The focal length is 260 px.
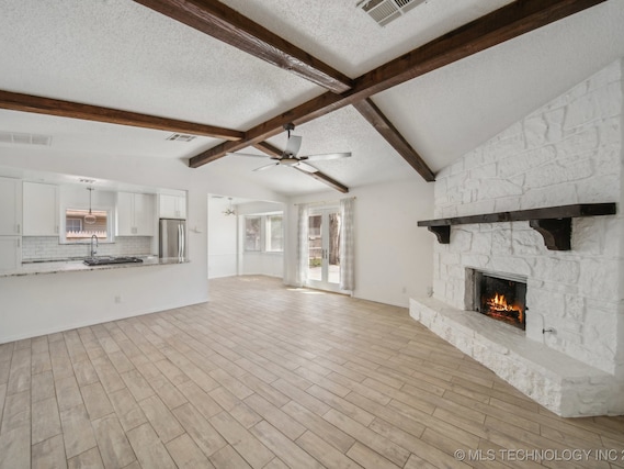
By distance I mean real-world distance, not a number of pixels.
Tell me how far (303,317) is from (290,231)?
11.1ft

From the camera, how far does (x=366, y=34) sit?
75.0 inches

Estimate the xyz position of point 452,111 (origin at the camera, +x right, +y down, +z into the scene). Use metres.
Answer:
(1.51, -1.33, 2.88)

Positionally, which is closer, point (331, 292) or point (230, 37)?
point (230, 37)

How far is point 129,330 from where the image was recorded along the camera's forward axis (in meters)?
3.77

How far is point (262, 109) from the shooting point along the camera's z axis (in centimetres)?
306

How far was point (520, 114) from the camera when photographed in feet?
9.28

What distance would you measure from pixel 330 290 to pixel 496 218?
14.3 ft

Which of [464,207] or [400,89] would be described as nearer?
[400,89]

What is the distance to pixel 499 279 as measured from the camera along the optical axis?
354 centimetres

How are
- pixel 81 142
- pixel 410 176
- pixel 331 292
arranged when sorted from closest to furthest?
1. pixel 81 142
2. pixel 410 176
3. pixel 331 292

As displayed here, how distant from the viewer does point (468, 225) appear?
12.1 ft

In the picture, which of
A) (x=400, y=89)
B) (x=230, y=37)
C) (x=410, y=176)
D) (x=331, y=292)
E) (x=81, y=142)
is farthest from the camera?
(x=331, y=292)

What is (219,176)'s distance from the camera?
5585mm

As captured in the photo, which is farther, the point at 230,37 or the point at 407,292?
the point at 407,292

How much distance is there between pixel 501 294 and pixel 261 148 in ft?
12.9

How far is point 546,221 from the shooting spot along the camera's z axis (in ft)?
7.70

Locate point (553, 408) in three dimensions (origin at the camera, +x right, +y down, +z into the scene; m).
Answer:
(1.92, 1.39, 2.16)

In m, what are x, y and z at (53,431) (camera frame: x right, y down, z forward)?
(-1.88, 1.42, 1.82)

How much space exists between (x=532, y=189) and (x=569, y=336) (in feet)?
4.68

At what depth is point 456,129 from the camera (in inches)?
126

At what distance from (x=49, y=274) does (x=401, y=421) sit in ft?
15.6

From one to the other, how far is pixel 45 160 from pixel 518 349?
20.2 ft
